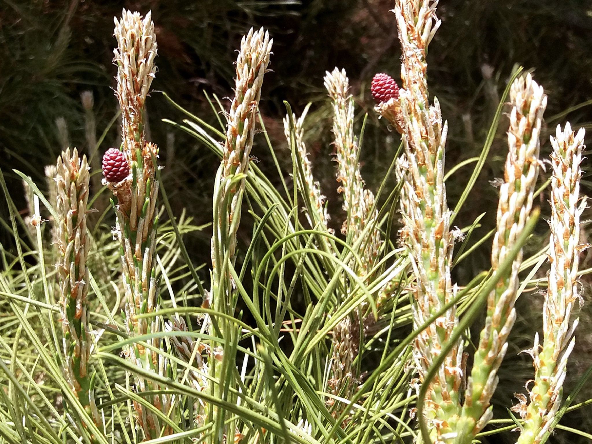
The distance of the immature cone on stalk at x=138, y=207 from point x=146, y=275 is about 2.6 cm.
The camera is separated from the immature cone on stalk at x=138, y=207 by 23.7 cm.
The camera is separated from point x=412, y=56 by 22.1 cm.
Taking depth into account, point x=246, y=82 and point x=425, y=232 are 8.0 cm apart.
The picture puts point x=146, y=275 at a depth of 24.0 cm.
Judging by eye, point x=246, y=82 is 22.1 cm from the camera.
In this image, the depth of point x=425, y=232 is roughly 21.6 cm.
